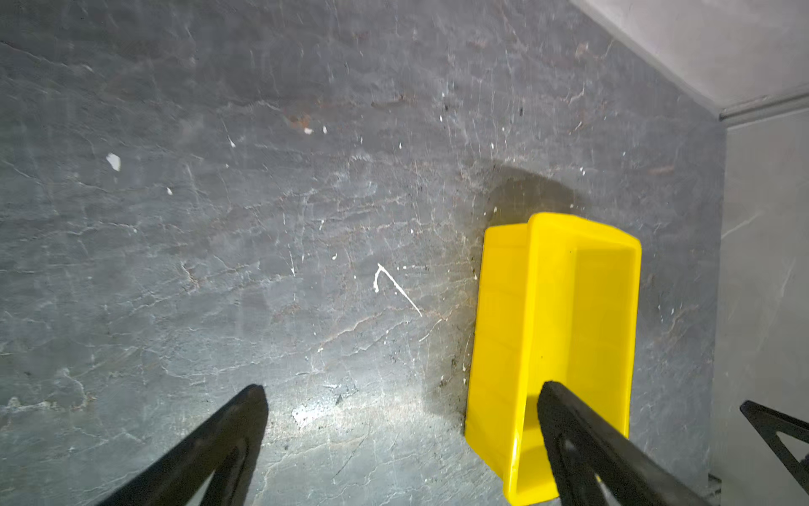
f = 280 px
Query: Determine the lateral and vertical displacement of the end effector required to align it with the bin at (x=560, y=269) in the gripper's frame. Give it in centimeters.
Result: Move the gripper 20.5 centimeters to the right and 10.6 centimeters down.
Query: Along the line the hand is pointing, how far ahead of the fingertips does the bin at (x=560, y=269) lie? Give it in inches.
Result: Around 10.0 inches to go.
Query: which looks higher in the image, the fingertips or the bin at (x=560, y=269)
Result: In the image, the bin at (x=560, y=269) appears higher than the fingertips.
